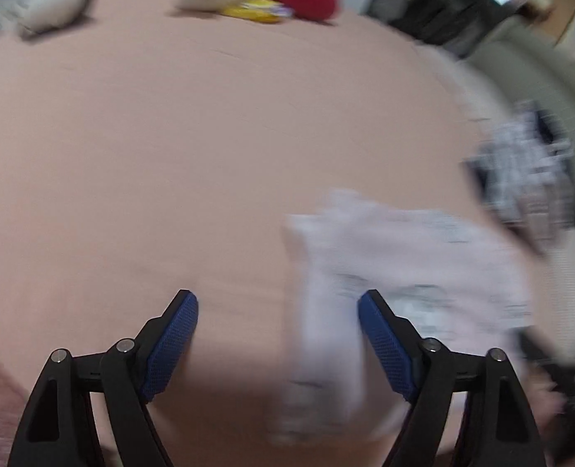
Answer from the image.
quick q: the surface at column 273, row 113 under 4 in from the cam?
No.

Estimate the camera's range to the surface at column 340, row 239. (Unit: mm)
I'd say 168 mm.

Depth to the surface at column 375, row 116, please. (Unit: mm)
Its depth is about 284 mm.

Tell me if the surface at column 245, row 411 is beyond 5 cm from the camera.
Yes.

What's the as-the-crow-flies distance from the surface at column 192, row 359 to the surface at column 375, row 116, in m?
Roughly 0.315 m in a straight line.

